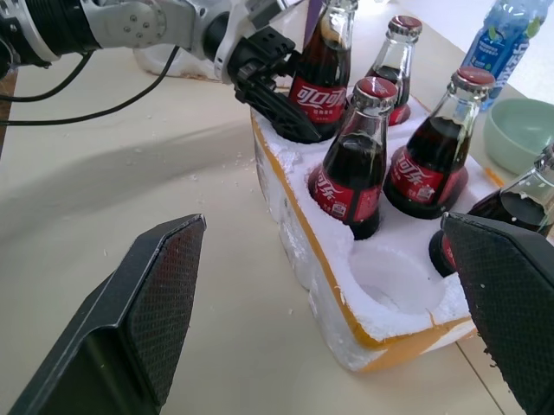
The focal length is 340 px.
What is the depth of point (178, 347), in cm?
7.7
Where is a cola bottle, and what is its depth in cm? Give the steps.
Position in the image: (426, 181)
Edges: (415, 216), (460, 69)
Size in the image = √((460 − 415)² + (216 − 69)²) = 154 px
Actual size ≈ 11.8 cm
Depth = focal length × actual size ÷ size in the image = 340 × 11.8 ÷ 154 = 26.1 cm
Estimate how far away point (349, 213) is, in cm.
26.1
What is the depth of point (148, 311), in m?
0.064
